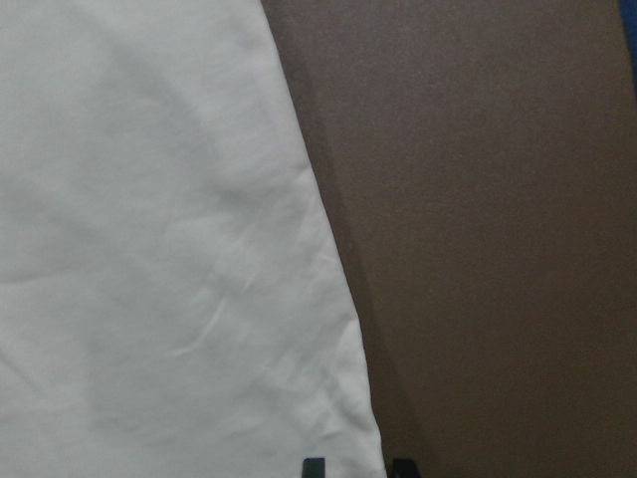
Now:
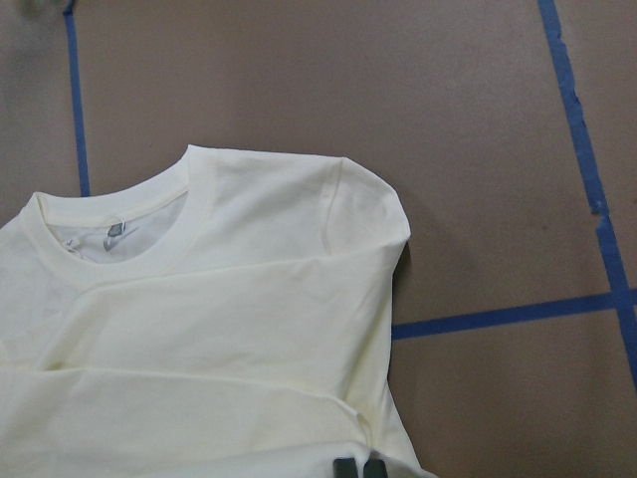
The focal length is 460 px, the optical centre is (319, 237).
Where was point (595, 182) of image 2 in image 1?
out of view
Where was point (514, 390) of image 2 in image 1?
out of view
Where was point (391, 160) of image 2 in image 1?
out of view
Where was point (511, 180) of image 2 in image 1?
out of view
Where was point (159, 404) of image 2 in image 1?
out of view
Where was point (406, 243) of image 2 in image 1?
out of view
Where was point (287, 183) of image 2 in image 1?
out of view
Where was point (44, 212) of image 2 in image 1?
out of view
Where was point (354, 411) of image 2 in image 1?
out of view
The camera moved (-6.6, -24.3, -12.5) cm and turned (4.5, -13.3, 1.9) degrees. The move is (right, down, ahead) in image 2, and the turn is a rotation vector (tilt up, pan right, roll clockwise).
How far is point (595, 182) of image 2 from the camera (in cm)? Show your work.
Match in image 1: out of view, so can't triangulate
Depth: about 29.5 cm
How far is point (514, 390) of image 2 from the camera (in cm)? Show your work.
Match in image 1: out of view, so can't triangulate
Depth: about 29.6 cm
